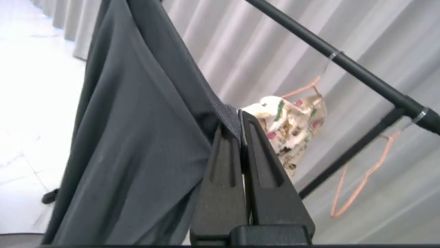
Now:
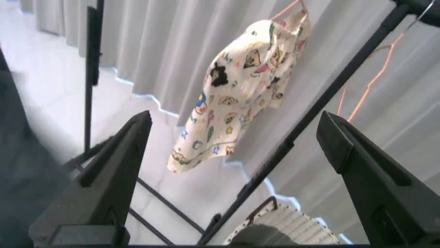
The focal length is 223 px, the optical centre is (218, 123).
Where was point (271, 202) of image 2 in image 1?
out of view
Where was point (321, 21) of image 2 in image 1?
[331, 92]
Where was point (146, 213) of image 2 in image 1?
out of view
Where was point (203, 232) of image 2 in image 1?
out of view
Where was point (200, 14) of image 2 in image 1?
[221, 68]
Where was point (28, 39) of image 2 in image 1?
[64, 64]
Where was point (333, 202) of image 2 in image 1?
out of view
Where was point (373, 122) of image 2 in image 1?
[376, 195]
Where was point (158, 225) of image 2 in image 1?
out of view
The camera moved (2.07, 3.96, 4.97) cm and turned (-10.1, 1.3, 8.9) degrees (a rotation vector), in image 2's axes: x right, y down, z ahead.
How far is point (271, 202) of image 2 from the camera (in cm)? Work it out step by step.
Same point in image 1: out of view, so can't triangulate
Depth ≈ 75.4 cm
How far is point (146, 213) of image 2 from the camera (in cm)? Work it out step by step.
Same point in image 1: out of view, so can't triangulate
Depth ≈ 103.3 cm
